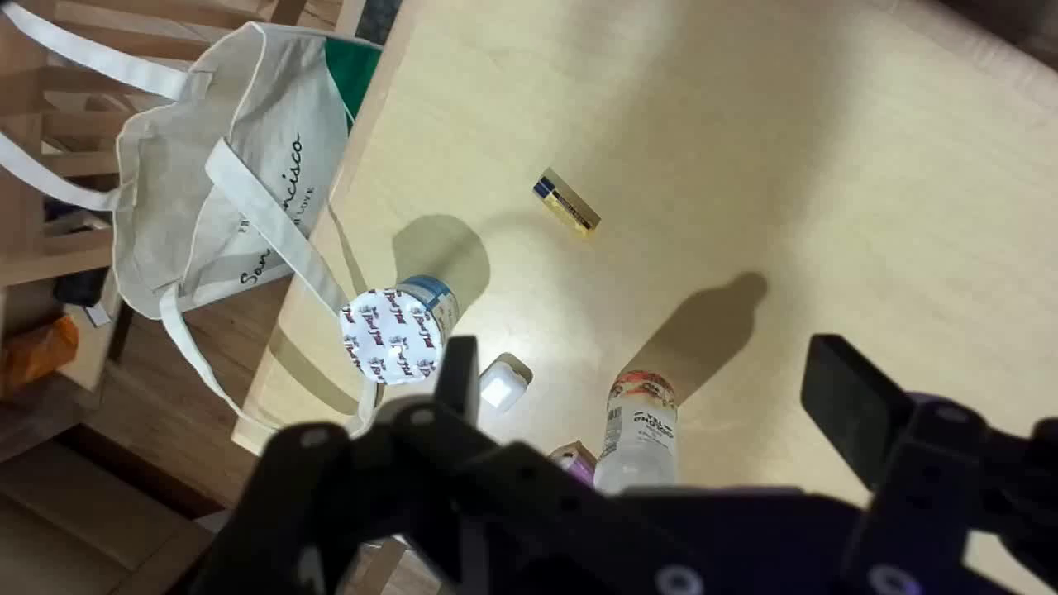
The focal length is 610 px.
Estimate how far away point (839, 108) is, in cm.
48.7
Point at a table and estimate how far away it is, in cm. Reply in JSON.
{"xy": [909, 207], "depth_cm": 50.1}
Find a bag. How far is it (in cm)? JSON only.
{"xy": [289, 108], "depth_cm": 61.6}
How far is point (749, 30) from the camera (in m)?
0.481
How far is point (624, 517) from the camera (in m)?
0.079
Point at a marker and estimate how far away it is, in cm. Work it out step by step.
Position in the image: (567, 207)
Endpoints: (539, 178), (593, 231)
Size in the image = √((593 − 539)² + (231 − 178)²) = 76 px
Physical size ≈ 6.8 cm
Depth = focal length × physical size / size in the image = 610 × 6.8 / 76 = 54.6 cm
